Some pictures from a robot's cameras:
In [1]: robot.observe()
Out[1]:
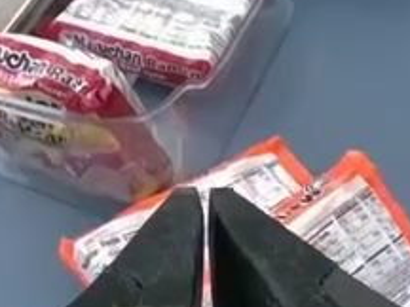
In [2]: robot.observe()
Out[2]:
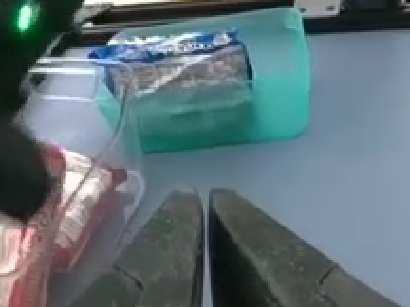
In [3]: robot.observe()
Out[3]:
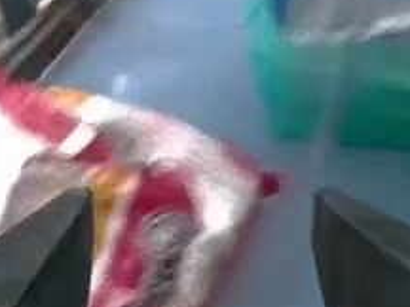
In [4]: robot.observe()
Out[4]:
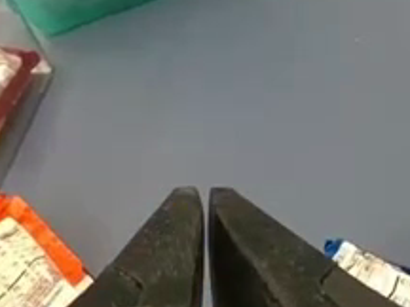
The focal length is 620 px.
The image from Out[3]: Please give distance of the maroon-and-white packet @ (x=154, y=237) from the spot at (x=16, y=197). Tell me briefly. Around 41 mm, point to point.
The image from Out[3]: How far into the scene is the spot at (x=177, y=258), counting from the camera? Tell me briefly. 190 mm from the camera.
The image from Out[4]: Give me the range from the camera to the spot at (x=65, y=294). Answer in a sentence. It's 316 mm away.
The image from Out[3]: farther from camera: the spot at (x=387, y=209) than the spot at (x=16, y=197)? yes
